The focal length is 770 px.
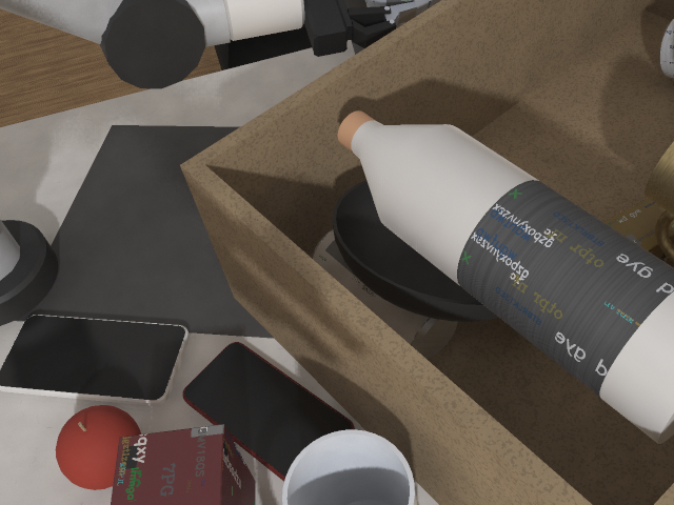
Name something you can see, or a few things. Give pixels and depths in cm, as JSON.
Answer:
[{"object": "bottle", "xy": [553, 271], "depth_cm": 44.6}, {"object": "phone", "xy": [261, 407], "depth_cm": 62.1}]

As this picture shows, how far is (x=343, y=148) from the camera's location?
2.186ft

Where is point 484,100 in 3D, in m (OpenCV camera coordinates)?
(0.149, -0.154, 0.770)

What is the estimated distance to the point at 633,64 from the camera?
828mm

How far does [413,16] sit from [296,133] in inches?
6.70

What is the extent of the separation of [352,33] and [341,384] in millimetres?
309

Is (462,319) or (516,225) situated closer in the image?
(516,225)

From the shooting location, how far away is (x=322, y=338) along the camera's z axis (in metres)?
0.541

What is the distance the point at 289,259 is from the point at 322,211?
20.0 cm

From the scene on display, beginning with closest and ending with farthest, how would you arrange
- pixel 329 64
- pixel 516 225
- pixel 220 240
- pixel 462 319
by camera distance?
pixel 516 225 → pixel 462 319 → pixel 220 240 → pixel 329 64

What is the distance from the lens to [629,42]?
85.2 centimetres

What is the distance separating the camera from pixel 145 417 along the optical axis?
64.0 cm

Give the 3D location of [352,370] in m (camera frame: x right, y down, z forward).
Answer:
(0.011, 0.082, 0.530)

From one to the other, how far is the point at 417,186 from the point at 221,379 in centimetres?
25.2

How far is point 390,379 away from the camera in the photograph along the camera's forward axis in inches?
18.57

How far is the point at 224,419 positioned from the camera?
0.619 metres

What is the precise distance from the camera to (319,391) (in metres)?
0.632

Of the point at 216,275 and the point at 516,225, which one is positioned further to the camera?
the point at 216,275
